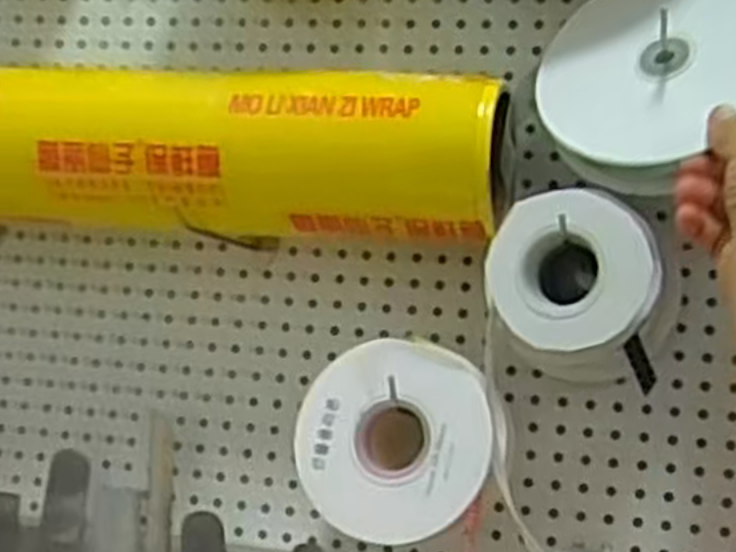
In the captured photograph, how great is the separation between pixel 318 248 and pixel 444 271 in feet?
0.265

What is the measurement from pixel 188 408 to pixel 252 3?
257 mm

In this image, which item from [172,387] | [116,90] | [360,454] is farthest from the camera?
[172,387]

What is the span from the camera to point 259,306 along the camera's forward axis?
658 mm

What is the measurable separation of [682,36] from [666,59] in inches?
0.62

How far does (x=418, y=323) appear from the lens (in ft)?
2.051

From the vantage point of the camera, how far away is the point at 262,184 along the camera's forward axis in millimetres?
574

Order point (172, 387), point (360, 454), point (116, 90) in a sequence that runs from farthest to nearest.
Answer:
point (172, 387) > point (116, 90) > point (360, 454)

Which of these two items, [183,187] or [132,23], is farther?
[132,23]

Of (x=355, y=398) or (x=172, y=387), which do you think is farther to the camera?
(x=172, y=387)

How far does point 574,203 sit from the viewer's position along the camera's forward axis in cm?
51.5

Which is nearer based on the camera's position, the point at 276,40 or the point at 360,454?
the point at 360,454

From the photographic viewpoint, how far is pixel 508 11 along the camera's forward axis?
633 millimetres

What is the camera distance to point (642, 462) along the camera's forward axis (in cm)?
56.9

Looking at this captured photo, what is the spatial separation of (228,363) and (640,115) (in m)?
0.292

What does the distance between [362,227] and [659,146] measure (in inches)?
6.37

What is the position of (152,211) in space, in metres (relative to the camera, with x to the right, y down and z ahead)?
(-0.117, -0.035, 0.601)

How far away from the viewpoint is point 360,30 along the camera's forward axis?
0.661 m

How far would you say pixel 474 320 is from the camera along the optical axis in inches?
24.10

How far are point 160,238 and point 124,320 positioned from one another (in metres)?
0.057

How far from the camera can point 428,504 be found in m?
0.524

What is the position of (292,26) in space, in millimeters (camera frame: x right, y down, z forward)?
(-46, -156, 677)

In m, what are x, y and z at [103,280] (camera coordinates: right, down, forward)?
(-0.166, 0.004, 0.693)
